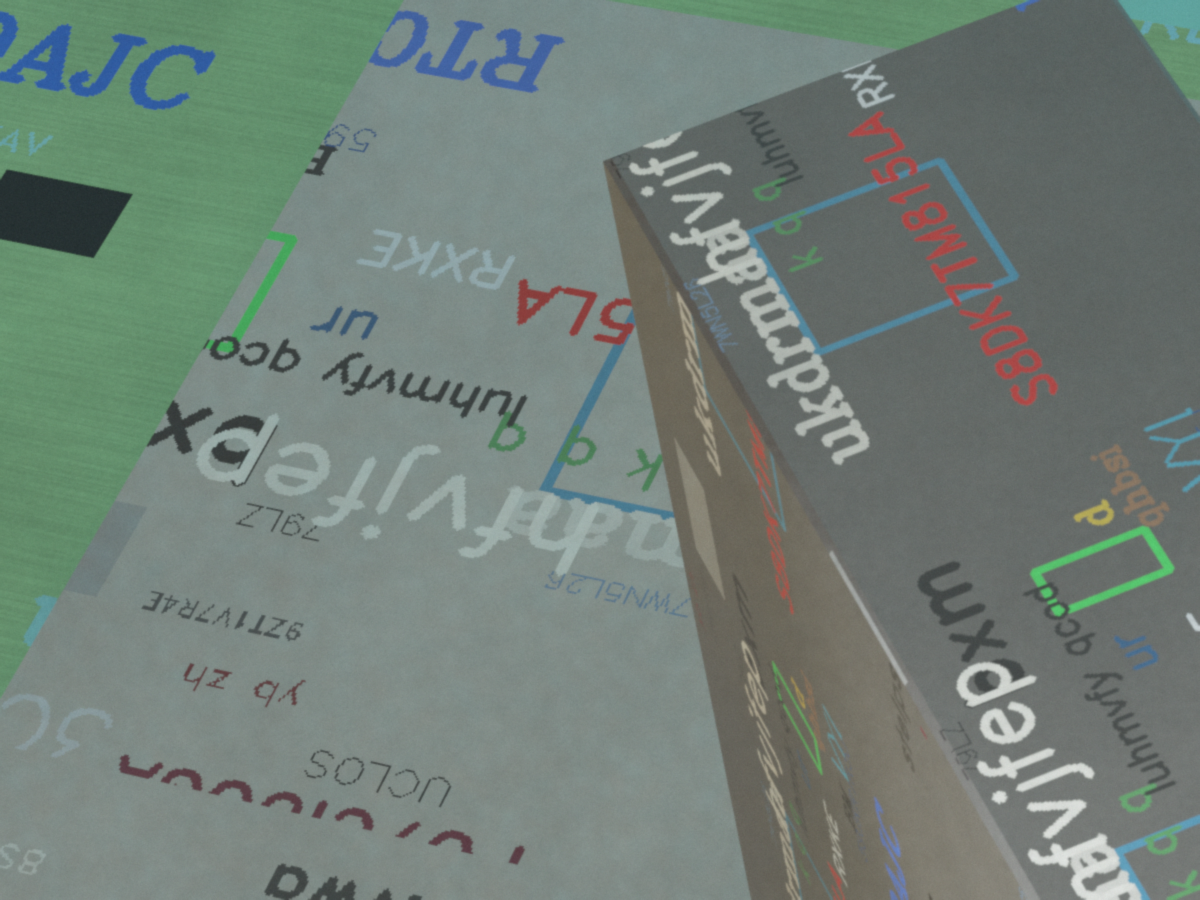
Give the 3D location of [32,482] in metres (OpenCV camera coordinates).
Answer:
(-0.087, 0.005, 0.808)

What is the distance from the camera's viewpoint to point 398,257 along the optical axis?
0.814 meters

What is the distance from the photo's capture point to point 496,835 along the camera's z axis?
73.5 cm

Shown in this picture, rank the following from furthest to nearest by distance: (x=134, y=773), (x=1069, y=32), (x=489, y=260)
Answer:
1. (x=489, y=260)
2. (x=134, y=773)
3. (x=1069, y=32)

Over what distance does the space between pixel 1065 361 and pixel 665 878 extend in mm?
217

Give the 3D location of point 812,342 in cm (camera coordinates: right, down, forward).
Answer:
(2.1, -1.1, 52.9)

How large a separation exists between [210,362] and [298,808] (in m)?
0.090

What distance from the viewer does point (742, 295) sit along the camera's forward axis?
53.5cm

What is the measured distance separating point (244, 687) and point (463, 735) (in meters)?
0.035

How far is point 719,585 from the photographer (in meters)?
0.581

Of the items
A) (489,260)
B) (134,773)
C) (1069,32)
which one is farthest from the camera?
(489,260)

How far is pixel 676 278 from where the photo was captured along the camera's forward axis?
0.538 metres

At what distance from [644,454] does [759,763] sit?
18.3cm

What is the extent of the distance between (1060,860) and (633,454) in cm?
30.3

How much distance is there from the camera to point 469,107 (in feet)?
2.738

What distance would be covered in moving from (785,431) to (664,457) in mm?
64

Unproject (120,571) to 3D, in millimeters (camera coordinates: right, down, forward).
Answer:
(-71, 18, 779)

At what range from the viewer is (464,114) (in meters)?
0.834

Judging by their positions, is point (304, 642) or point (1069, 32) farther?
point (304, 642)

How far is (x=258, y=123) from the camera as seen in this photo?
2.803ft

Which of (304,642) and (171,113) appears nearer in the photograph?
(304,642)

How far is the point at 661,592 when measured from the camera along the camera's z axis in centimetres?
76.1

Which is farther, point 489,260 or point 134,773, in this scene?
point 489,260
